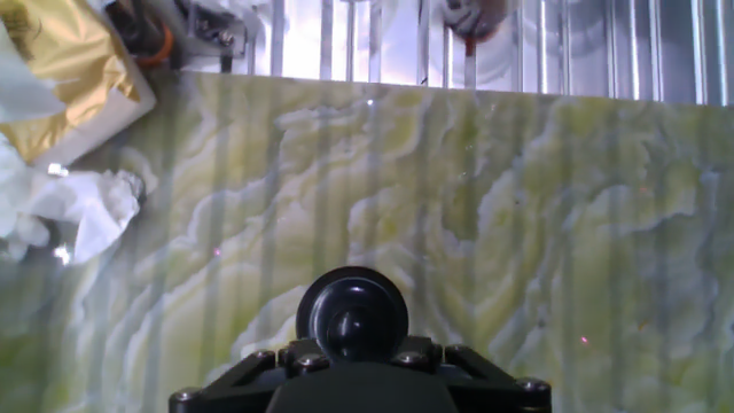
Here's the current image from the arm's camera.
The depth of pixel (413, 107) is 17 inches.
The depth of pixel (101, 187) is 15 inches.
The depth of pixel (421, 252) is 16 inches.
